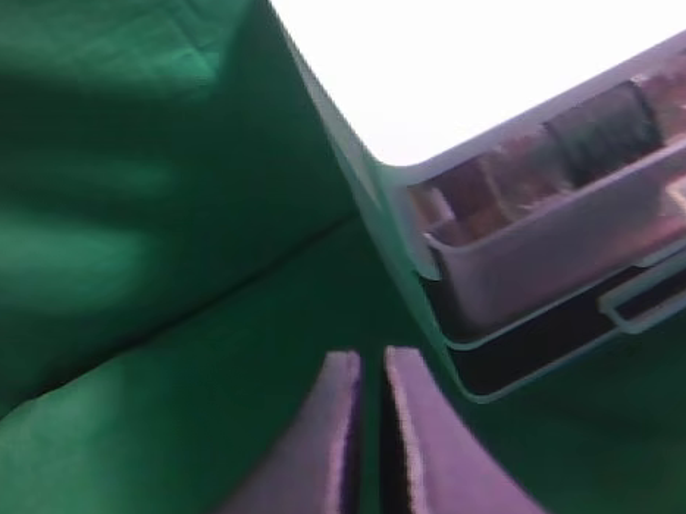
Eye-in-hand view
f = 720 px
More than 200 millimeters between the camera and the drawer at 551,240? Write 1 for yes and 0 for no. 1
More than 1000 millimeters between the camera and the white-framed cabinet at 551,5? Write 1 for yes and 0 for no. 0
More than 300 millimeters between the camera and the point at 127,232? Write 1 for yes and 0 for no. 1
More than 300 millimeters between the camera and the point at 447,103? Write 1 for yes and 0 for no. 1
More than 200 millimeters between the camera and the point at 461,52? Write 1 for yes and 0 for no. 1
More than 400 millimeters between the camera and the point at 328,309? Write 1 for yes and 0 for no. 1
